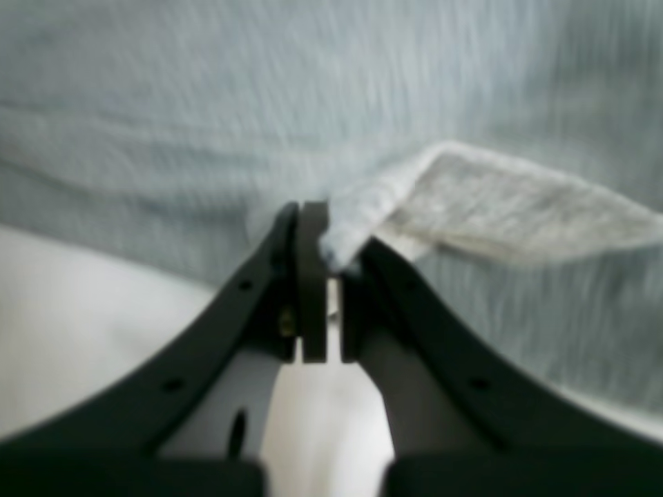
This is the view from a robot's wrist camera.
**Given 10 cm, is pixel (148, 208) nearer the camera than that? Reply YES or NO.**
NO

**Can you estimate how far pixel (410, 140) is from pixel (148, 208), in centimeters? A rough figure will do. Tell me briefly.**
Measured in 3D, the distance from pixel (148, 208) to pixel (410, 140) is 17 cm.

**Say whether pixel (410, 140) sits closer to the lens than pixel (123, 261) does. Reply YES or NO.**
YES

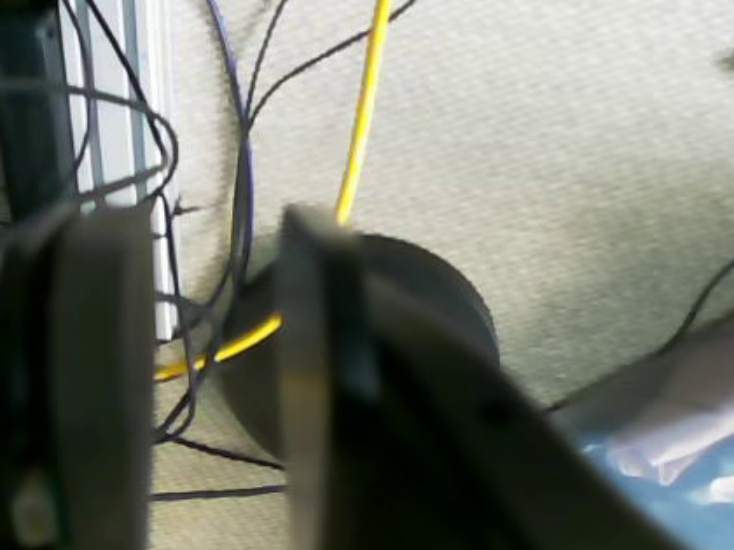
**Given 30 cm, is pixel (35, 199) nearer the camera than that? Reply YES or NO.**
NO

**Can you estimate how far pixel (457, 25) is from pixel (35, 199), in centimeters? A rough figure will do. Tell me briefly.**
Measured in 3D, the distance from pixel (35, 199) to pixel (457, 25) is 31 cm.

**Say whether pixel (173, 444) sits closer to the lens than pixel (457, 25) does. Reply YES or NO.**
NO

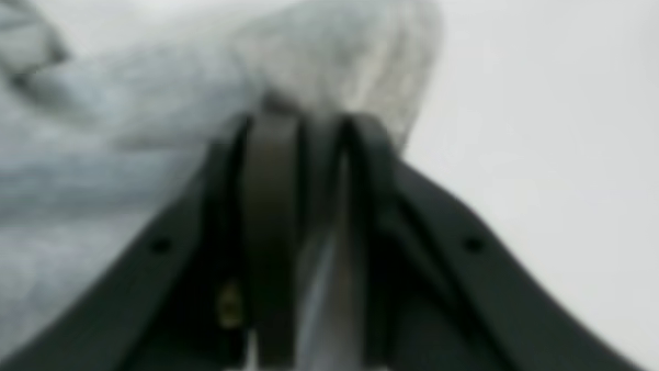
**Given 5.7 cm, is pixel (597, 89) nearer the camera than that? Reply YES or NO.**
NO

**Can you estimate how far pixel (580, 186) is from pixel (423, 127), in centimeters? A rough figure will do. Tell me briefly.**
Measured in 3D, the distance from pixel (423, 127) to pixel (580, 186) is 3 cm.

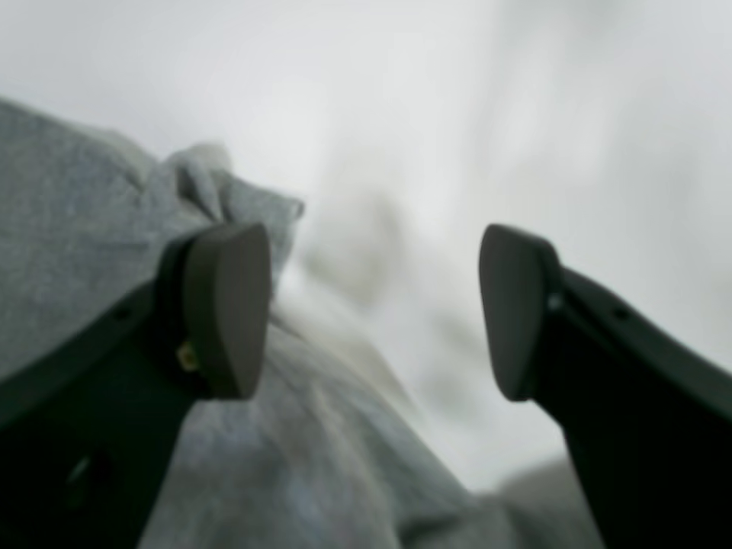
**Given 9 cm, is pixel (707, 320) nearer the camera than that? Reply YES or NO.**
NO

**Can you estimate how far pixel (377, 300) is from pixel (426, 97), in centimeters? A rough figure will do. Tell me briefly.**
Measured in 3D, the distance from pixel (426, 97) to pixel (377, 300) is 8 cm.

